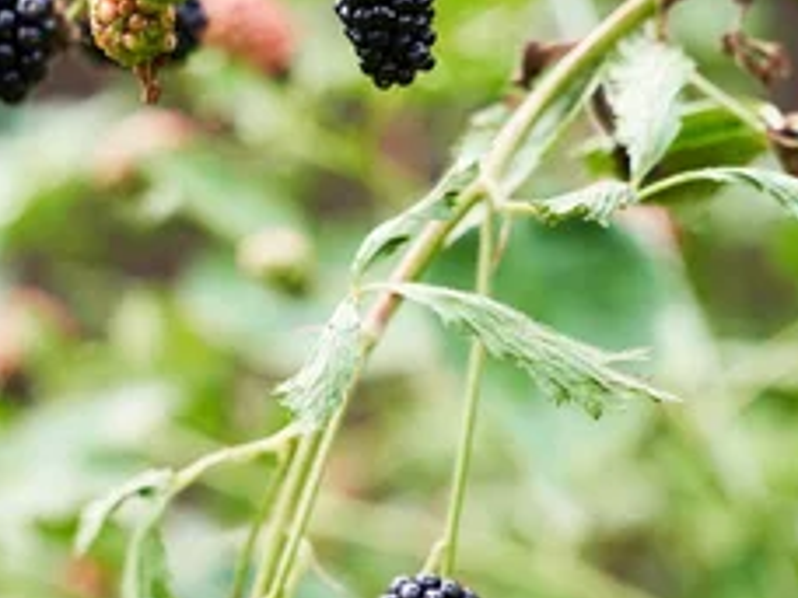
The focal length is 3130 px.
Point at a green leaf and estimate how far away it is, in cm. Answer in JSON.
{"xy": [540, 351], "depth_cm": 38.3}
